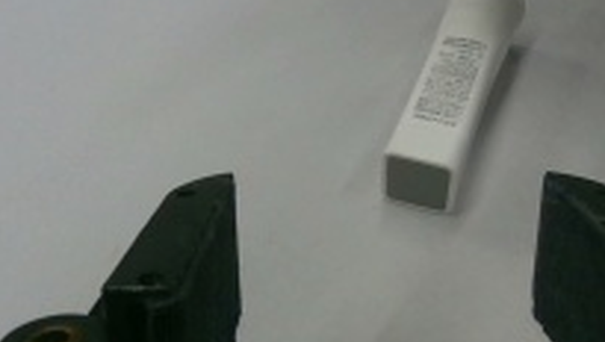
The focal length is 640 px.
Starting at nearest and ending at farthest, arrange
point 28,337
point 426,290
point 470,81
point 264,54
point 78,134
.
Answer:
point 28,337 → point 426,290 → point 470,81 → point 78,134 → point 264,54

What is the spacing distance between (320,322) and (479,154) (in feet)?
0.243

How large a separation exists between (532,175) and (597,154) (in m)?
0.023

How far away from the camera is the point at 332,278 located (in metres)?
0.163

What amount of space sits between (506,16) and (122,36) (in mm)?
141

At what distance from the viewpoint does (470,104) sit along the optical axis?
17.6 cm

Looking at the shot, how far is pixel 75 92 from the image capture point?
0.225 m

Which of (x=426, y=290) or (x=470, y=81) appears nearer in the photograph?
(x=426, y=290)

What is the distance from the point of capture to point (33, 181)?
7.70 inches

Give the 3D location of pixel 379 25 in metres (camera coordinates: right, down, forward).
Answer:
(0.030, -0.055, 0.243)

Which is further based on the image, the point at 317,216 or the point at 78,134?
the point at 78,134

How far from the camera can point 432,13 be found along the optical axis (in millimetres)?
248

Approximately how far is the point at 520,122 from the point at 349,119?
2.13 inches

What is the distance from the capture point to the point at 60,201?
0.189 meters

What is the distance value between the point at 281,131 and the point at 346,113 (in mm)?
22

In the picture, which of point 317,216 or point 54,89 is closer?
point 317,216

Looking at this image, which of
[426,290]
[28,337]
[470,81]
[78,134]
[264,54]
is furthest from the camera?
[264,54]

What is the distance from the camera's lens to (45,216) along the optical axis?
185mm

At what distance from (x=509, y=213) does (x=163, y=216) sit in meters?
0.114

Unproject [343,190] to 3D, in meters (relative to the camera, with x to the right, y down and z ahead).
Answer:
(0.012, 0.006, 0.185)

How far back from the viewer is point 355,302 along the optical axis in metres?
0.158

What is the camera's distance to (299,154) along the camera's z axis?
0.644ft

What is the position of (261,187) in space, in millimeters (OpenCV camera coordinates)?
(-12, 5, 187)
